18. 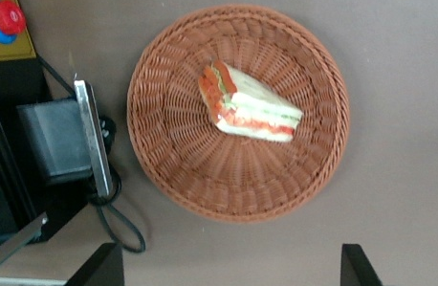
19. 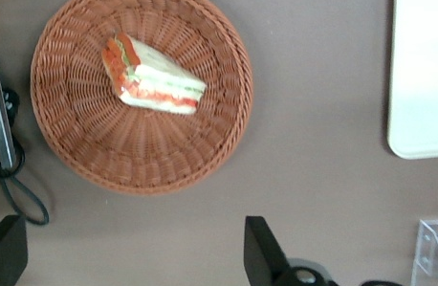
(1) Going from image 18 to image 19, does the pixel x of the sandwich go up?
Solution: No
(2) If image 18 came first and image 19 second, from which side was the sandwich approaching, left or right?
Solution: Right
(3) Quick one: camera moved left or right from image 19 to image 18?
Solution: Left
